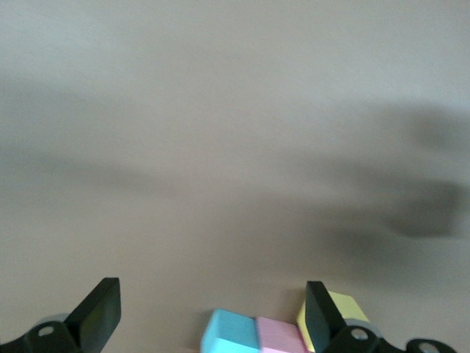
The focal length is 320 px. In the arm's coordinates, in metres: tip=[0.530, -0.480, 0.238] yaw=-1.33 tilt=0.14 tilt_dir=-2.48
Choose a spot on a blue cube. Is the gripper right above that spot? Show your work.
Blue cube: pixel (229, 346)
Where the gripper would land: (214, 186)
Error right in the image ≈ 0.013 m
Error up in the image ≈ -0.195 m
Image right, in the arm's axes = (cos(yaw), sin(yaw)) = (cos(-1.33), sin(-1.33)) = (0.238, -0.971)
Image up, in the arm's axes = (-sin(yaw), cos(yaw)) = (0.971, 0.238)
Move = error right × image right + error up × image up = 0.013 × (0.238, -0.971) + (-0.195) × (0.971, 0.238) = (-0.186, -0.059) m
Goal = tip + move = (0.530, -0.480) + (-0.186, -0.059) = (0.344, -0.539) m
Distance to move = √((-0.186)² + (-0.059)²) = 0.195 m
Lined up (within 0.02 m)? 0.195 ≥ 0.02, so no
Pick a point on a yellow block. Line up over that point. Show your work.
Yellow block: pixel (345, 303)
Where the gripper would land: (214, 186)
Error right in the image ≈ 0.176 m
Error up in the image ≈ -0.169 m
Image right, in the arm's axes = (cos(yaw), sin(yaw)) = (cos(-1.33), sin(-1.33)) = (0.238, -0.971)
Image up, in the arm's axes = (-sin(yaw), cos(yaw)) = (0.971, 0.238)
Move = error right × image right + error up × image up = 0.176 × (0.238, -0.971) + (-0.169) × (0.971, 0.238) = (-0.122, -0.211) m
Goal = tip + move = (0.530, -0.480) + (-0.122, -0.211) = (0.408, -0.691) m
Distance to move = √((-0.122)² + (-0.211)²) = 0.244 m
Lined up to begin with (within 0.02 m)? 0.244 ≥ 0.02, so no
